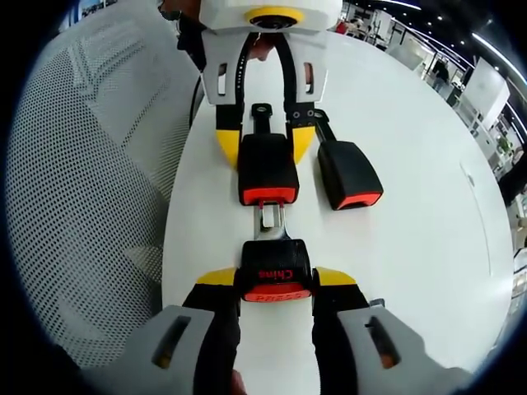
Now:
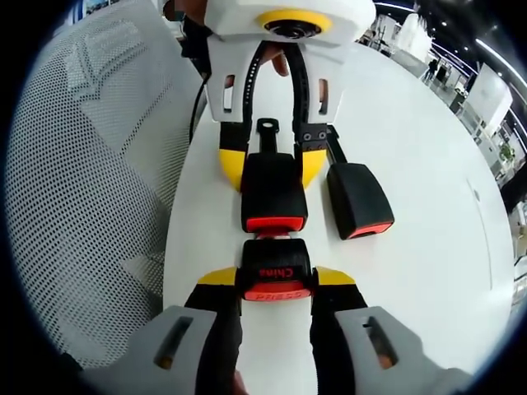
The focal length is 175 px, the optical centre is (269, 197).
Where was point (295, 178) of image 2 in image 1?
[287, 154]
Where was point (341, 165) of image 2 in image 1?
[330, 142]
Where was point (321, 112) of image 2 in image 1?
[308, 92]
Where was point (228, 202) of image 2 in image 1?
[225, 179]
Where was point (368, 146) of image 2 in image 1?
[358, 128]
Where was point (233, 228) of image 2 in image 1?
[231, 203]
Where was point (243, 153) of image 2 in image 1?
[237, 132]
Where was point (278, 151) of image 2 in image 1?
[272, 131]
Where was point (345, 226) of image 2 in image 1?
[335, 195]
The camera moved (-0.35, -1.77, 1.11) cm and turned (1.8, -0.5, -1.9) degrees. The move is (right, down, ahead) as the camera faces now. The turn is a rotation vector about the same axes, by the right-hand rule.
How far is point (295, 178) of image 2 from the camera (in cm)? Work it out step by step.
Match in image 1: (287, 154)
Lens distortion: small
With the camera's turn undone = (287, 154) rotated by (-1.8, 0.5, 1.9) degrees = (290, 160)
Parallax in y = 160 - 178 = -18 px
Pixels from centre = 160 - 197 = -37 px
Depth = (focal length × move down - pixels from centre × move ahead) / parallax = (175 × (-1.77) - (-37) × 1.11) / (-18) = (-309.75 - (-41.07)) / (-18) = -268.68 / (-18) = 14.9 cm
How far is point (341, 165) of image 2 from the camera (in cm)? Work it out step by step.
Match in image 1: (330, 142)
Lens distortion: too large to triangulate
Depth ≈ 15.4 cm
